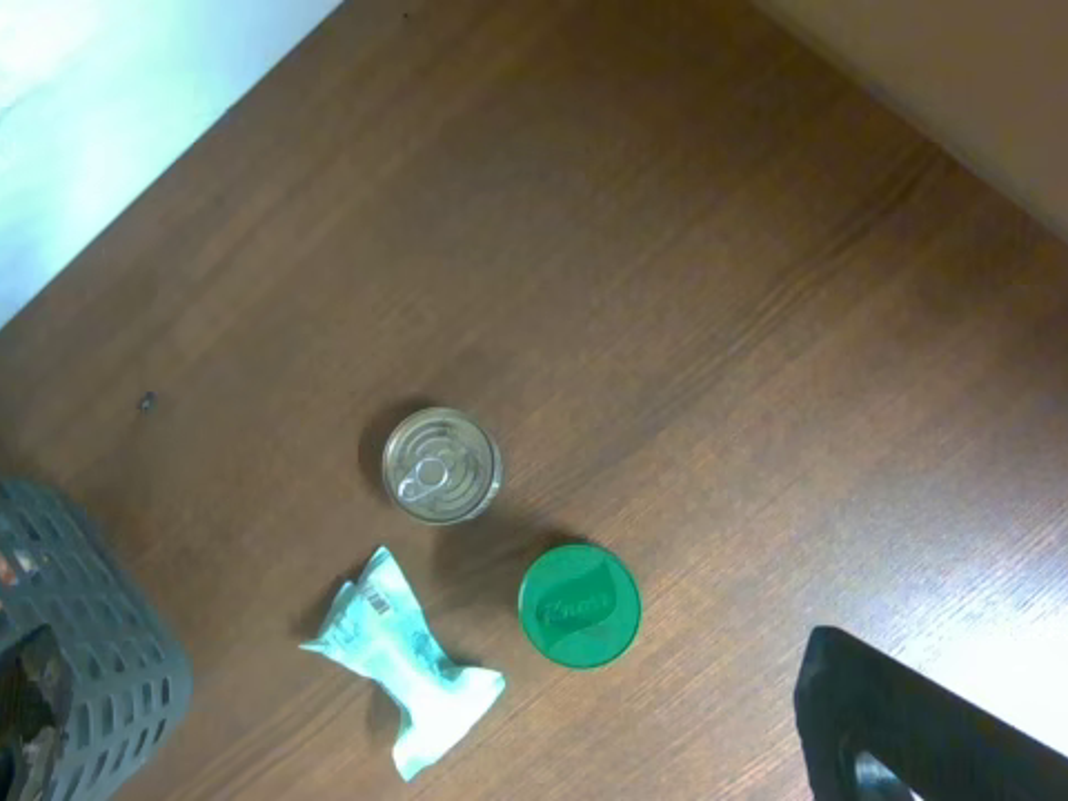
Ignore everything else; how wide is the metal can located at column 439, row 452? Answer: about 7.7 cm
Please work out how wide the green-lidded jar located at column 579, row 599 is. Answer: about 6.3 cm
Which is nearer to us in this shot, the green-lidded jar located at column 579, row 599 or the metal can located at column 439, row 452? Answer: the green-lidded jar
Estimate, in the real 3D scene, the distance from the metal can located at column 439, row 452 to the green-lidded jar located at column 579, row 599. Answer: about 13.4 cm
